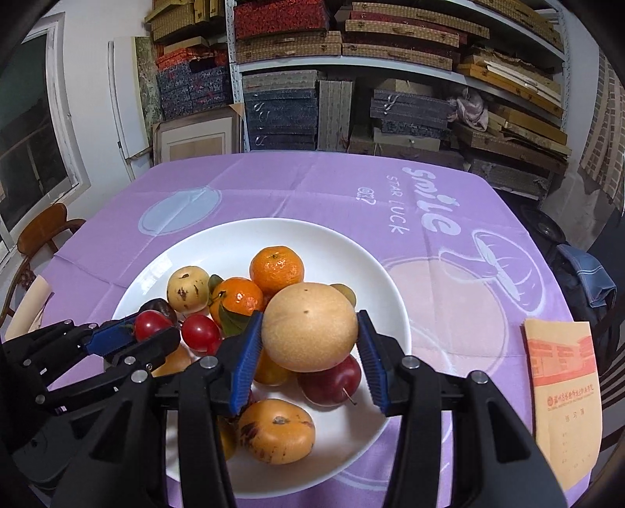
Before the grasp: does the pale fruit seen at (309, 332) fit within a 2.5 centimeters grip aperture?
No.

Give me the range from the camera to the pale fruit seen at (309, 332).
Estimated at 0.097 meters.

